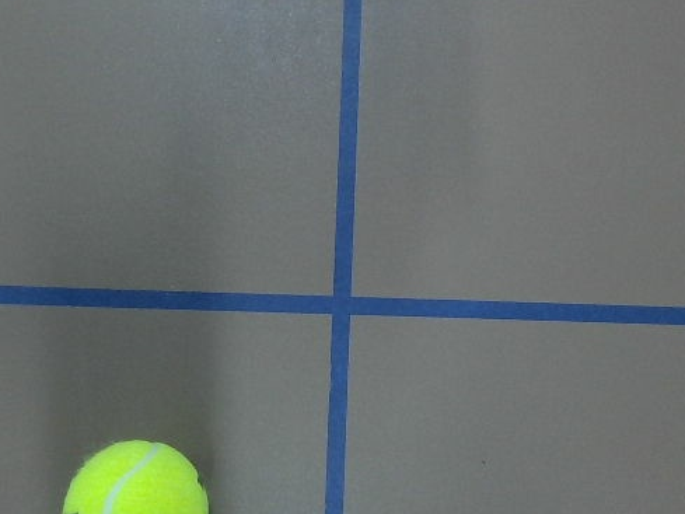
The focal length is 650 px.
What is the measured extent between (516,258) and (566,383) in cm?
7.5

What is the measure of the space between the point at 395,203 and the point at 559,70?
122 mm

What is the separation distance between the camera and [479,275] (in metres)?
0.37

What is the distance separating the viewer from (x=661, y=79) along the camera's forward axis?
37.9 centimetres

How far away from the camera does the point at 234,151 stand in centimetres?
35.8

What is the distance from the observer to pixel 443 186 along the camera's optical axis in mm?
367

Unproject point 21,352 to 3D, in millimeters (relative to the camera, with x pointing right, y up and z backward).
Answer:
(-175, -52, -345)

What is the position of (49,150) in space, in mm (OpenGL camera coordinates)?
(-162, 59, -350)

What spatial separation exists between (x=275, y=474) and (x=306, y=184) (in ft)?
0.53

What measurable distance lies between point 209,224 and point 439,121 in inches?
5.58

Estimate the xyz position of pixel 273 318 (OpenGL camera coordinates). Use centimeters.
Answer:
(-3.8, -3.4, -35.7)

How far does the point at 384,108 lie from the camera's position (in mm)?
365

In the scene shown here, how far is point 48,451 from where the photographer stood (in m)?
0.34

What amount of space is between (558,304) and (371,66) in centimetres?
17.1

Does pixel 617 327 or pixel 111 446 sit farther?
pixel 617 327

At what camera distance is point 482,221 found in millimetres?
368

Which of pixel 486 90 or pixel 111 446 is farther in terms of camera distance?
pixel 486 90

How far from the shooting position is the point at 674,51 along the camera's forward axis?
14.97 inches

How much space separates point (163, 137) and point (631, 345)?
0.944 feet

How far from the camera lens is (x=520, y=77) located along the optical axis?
0.37 metres

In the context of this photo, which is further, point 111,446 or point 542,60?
point 542,60
